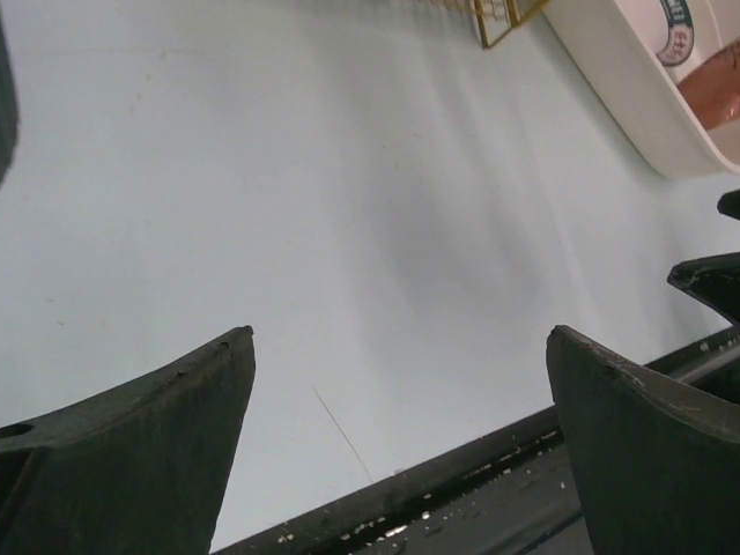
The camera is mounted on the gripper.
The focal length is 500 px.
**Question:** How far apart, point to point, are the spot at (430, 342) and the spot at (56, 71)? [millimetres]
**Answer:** Approximately 294 millimeters.

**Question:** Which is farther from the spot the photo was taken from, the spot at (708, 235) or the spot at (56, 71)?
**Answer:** The spot at (708, 235).

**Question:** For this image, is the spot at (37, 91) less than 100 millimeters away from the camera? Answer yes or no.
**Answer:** No.

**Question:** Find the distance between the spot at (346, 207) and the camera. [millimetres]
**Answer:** Approximately 365 millimeters.

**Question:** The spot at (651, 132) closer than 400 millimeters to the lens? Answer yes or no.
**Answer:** No.

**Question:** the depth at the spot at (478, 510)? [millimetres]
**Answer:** Approximately 357 millimeters.

